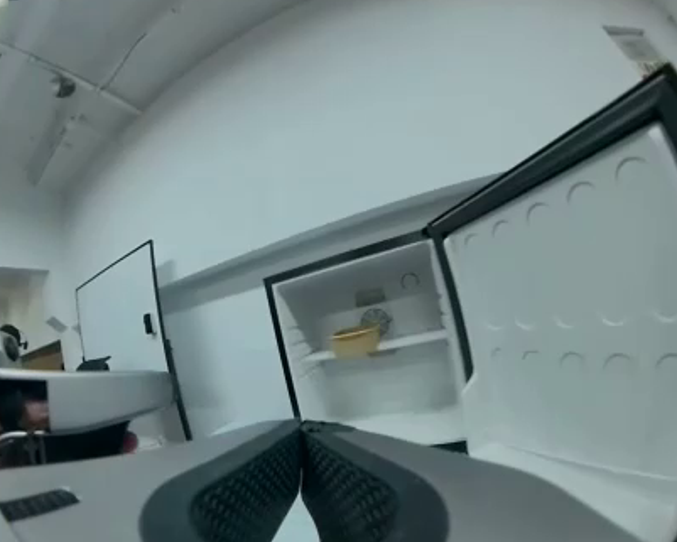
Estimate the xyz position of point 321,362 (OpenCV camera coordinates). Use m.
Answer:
(-0.047, 0.272, 0.726)

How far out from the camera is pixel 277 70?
4.081ft

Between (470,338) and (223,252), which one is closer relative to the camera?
(470,338)

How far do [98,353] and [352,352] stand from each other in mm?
1948

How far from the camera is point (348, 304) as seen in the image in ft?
2.461

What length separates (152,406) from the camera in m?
0.104

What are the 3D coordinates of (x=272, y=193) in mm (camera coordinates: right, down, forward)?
(-308, -378, 1173)

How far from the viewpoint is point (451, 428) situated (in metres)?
0.504

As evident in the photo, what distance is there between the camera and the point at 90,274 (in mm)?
1642

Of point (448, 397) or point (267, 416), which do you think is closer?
point (448, 397)

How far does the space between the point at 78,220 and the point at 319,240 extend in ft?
8.700

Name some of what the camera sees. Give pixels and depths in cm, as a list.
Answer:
- container (355, 340): 54.1 cm

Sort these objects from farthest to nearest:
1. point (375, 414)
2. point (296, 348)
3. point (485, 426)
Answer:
point (375, 414) > point (296, 348) > point (485, 426)

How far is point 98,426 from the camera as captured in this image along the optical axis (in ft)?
0.251

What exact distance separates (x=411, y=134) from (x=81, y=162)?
3.107 meters

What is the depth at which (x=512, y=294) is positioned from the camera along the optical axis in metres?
0.330

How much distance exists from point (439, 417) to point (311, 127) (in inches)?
49.72

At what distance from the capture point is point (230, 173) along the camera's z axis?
49.38 inches
